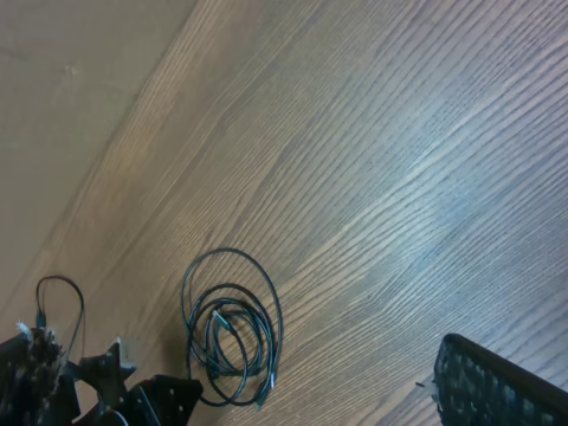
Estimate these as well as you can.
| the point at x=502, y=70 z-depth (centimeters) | 36.9 |
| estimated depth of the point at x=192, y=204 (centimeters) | 54.3 |
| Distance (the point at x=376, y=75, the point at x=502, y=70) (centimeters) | 11.5 |
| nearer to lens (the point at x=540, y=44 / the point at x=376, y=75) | point at x=540, y=44 |
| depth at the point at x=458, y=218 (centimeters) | 38.8 |
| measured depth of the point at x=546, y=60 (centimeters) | 35.5 |
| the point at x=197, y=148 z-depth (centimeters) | 53.8 |
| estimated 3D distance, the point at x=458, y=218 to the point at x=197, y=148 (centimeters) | 34.3 |
